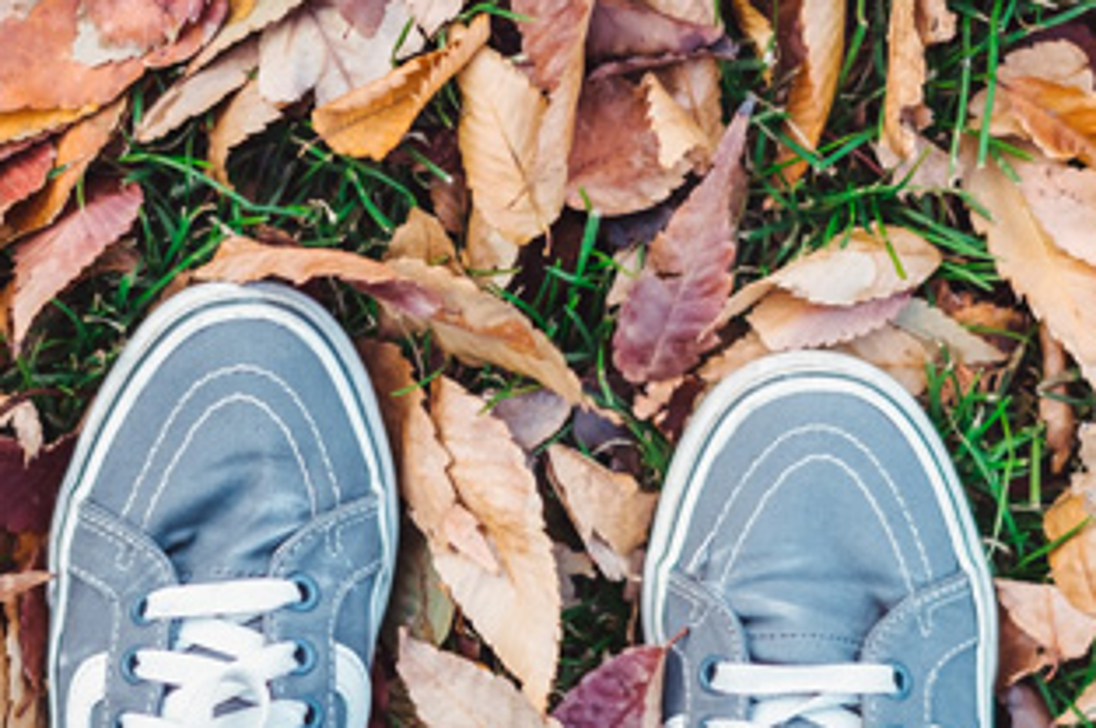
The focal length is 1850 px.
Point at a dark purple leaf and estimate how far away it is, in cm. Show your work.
Pixel: (684, 271)
Edges: (642, 379), (747, 110)
Size in pixels = sqrt((747 - 642)^2 + (379 - 110)^2) = 289 px
Physical size: about 9.5 cm
Depth = focal length * physical size / size in pixels = 1850 * 9.5 / 289 = 60.8 cm
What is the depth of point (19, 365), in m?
0.615
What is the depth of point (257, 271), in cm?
60.9
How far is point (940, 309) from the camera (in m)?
0.617
